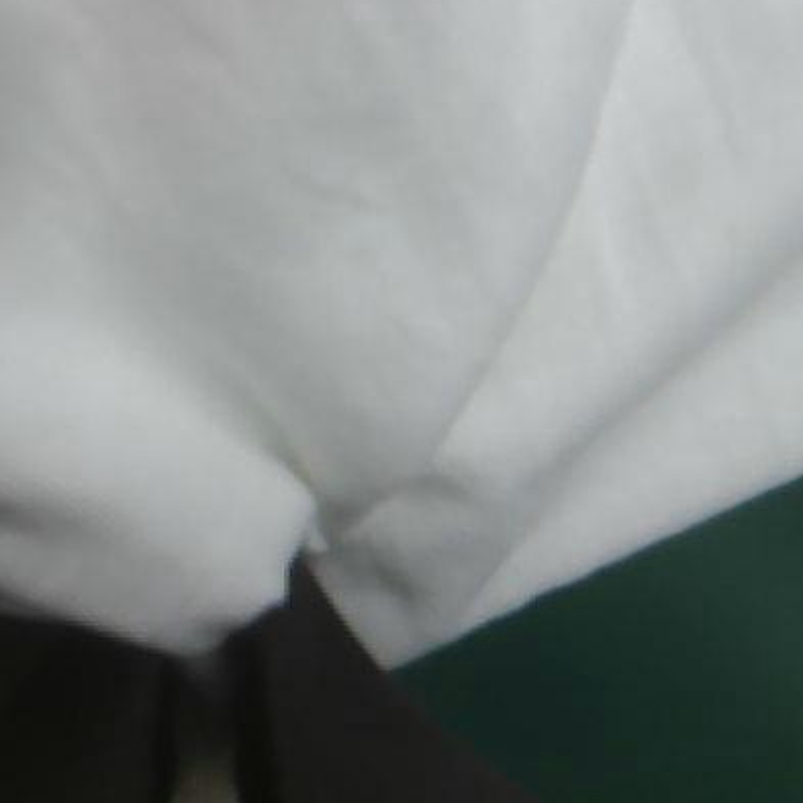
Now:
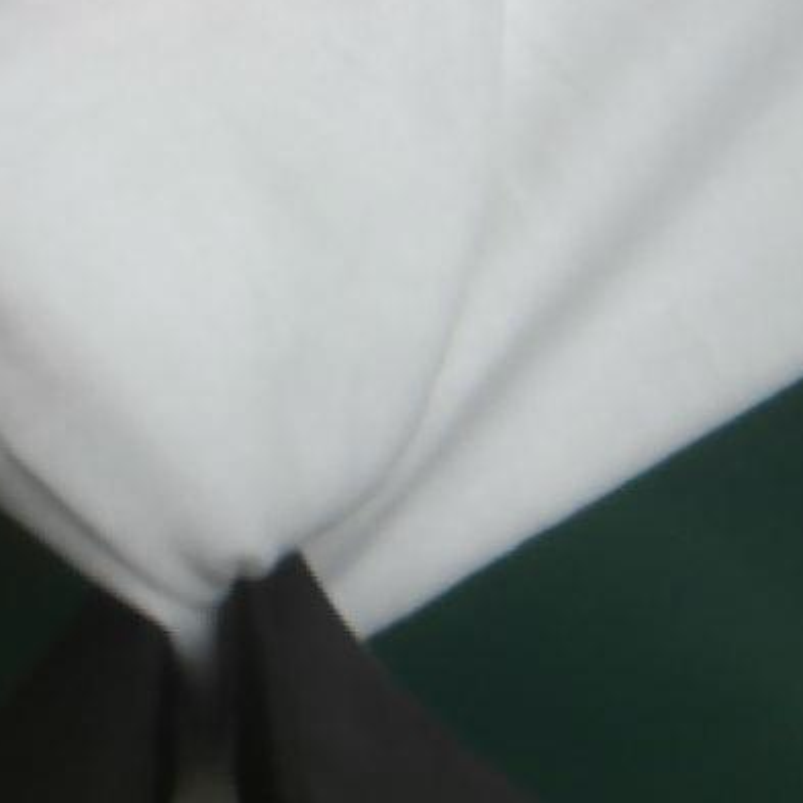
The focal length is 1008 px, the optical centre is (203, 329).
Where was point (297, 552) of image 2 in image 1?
on the gripper
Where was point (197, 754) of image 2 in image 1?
on the gripper
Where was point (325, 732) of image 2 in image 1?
on the gripper
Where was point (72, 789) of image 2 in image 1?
on the gripper
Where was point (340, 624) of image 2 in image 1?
on the gripper
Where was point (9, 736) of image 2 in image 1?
on the gripper
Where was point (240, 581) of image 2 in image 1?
on the gripper
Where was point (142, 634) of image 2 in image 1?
on the gripper
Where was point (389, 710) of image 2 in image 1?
on the gripper
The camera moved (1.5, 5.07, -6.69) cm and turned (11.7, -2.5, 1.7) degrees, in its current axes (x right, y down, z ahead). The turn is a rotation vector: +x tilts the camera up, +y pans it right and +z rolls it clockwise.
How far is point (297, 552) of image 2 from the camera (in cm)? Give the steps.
Match in image 1: it moves with the camera, so can't triangulate
Depth: about 10.8 cm
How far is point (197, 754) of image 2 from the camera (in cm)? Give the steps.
Match in image 1: it moves with the camera, so can't triangulate
Depth: about 10.7 cm
